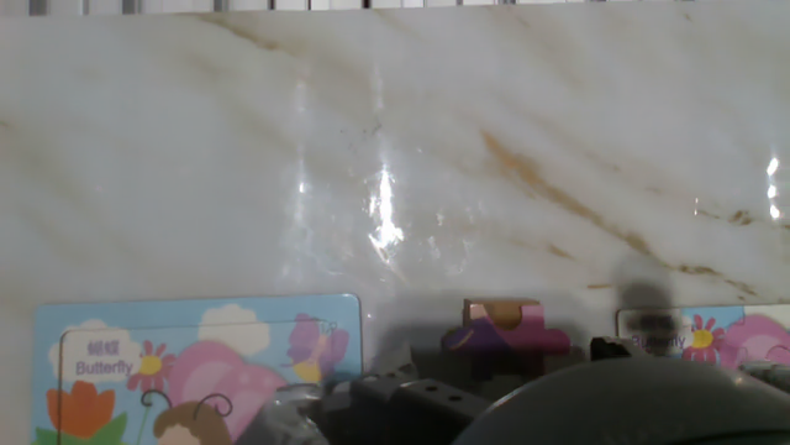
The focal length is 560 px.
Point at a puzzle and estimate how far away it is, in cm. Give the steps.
Location: (161, 372)
Edges: (34, 378), (361, 366)
Apparent span = sqrt((361 - 34)**2 + (378 - 366)**2) = 327 px
True span ~ 14.8 cm
Distance = focal length * true span / apparent span = 560 * 14.8 / 327 = 25.3 cm
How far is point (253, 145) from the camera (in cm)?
26.7
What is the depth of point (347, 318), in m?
0.259
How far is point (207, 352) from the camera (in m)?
0.256
